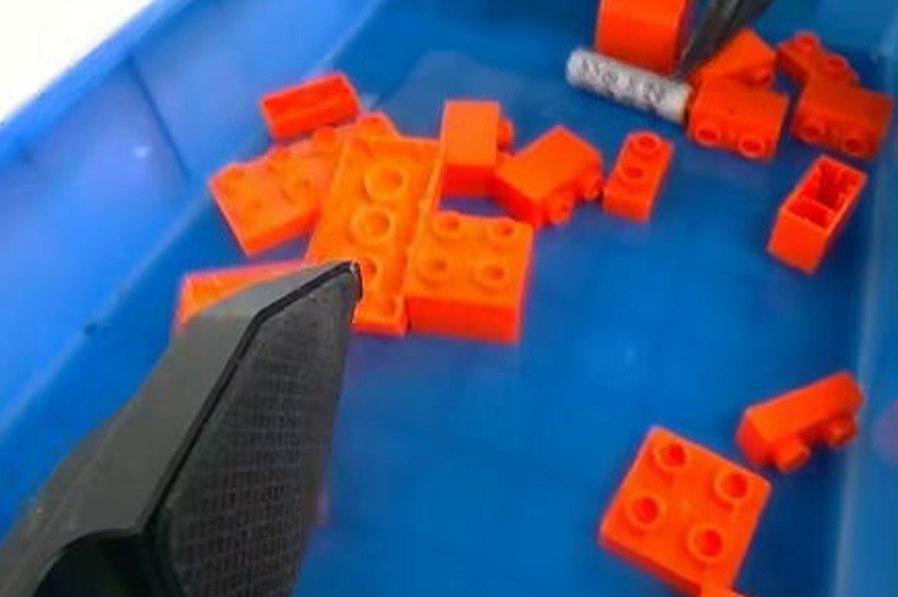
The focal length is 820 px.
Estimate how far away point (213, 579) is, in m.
0.06
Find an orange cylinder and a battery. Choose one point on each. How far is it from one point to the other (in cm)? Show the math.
Orange cylinder: pixel (649, 13), depth ≈ 28.7 cm
Battery: pixel (627, 83), depth ≈ 28.0 cm
Difference in the image plane ≈ 2.7 cm
Depth difference = 28.7 - 28.0 = 0.7 cm
Straight-line distance = √(difference in the image plane² + depth difference²) = √(2.7² + 0.7²) = 2.8 cm
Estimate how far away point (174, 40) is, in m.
0.23
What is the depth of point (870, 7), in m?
0.31
